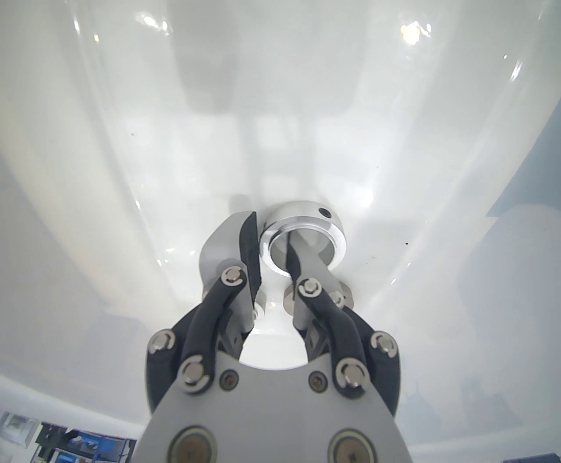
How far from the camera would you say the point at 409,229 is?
0.397 ft

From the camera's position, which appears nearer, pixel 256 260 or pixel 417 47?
pixel 417 47

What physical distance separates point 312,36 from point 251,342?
270 millimetres

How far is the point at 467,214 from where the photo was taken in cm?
11.0

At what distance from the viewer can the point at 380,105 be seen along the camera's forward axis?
82 millimetres

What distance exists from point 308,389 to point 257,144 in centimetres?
9.5

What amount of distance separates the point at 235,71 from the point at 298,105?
28 millimetres

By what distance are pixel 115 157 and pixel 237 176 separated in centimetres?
6.6

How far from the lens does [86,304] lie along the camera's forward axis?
18.5 centimetres

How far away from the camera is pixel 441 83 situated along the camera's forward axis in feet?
0.246

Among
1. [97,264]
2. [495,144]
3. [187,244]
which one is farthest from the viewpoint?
[97,264]

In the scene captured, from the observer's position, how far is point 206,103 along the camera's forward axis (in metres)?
0.087

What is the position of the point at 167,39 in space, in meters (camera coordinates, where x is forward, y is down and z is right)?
(0.073, -0.073, -0.040)

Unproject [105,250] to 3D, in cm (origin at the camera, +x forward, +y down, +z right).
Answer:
(15.6, 1.2, -12.9)

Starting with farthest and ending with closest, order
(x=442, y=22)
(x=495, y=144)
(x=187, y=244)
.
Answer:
(x=187, y=244) → (x=495, y=144) → (x=442, y=22)

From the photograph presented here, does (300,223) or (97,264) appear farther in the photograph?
(97,264)

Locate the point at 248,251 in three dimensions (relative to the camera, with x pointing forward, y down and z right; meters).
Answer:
(0.105, 0.008, -0.012)

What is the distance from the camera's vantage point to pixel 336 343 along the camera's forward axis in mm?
68

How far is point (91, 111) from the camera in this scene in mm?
91

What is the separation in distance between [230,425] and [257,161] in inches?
3.87

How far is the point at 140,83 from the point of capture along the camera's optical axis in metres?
0.083
